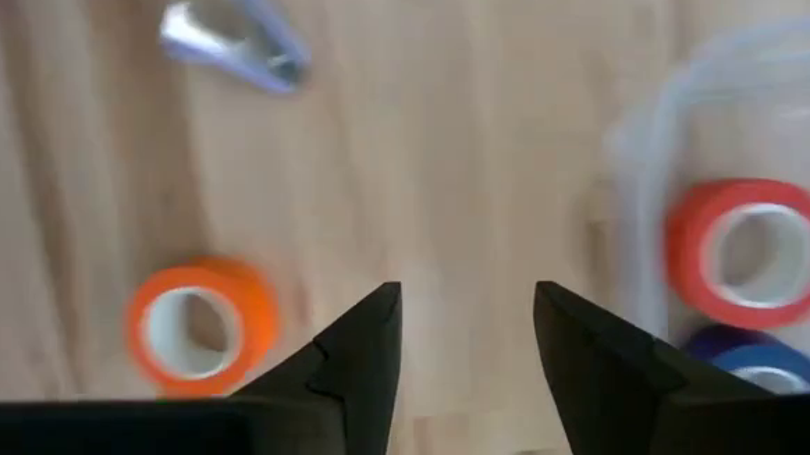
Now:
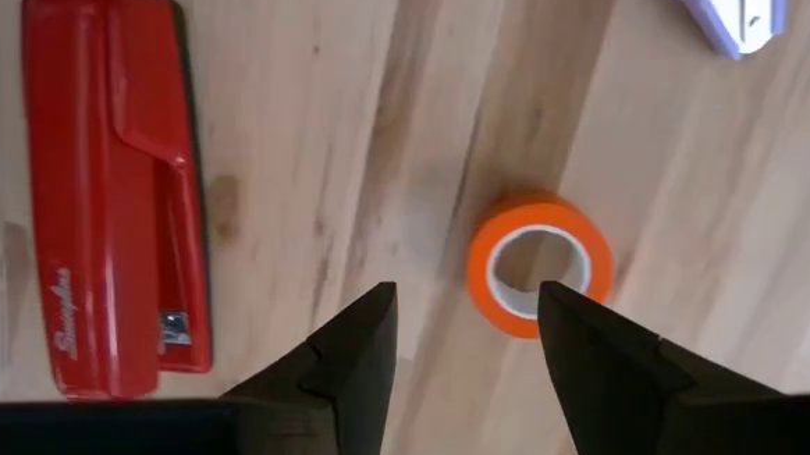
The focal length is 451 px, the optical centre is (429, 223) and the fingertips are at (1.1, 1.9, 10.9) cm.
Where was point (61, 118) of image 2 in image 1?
out of view
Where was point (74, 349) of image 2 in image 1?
out of view
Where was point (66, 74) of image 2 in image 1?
out of view
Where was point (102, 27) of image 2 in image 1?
out of view
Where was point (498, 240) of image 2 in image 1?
[143, 310]
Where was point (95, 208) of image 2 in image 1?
out of view
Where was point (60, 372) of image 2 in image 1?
out of view
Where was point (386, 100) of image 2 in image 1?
[47, 224]
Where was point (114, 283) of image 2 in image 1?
out of view
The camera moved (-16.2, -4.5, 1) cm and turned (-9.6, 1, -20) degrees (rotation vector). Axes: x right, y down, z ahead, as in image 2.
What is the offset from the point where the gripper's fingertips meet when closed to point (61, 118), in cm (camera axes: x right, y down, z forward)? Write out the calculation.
Match in image 1: out of view, so can't triangulate
Depth ≈ 16.3 cm
Right of the camera ≈ -13.5 cm
Down from the camera ≈ -3.8 cm
Offset = (right, down, depth) - fingertips = (-13.5, -3.8, 16.3) - (1.1, 1.9, 10.9) = (-14.6, -5.7, 5.4) cm
Between the fingers? no
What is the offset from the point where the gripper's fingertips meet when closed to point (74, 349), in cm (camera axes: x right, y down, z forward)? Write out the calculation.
Match in image 1: out of view, so can't triangulate
Depth ≈ 17.4 cm
Right of the camera ≈ -13.9 cm
Down from the camera ≈ 5.0 cm
Offset = (right, down, depth) - fingertips = (-13.9, 5.0, 17.4) - (1.1, 1.9, 10.9) = (-15.0, 3.1, 6.5) cm
Between the fingers? no
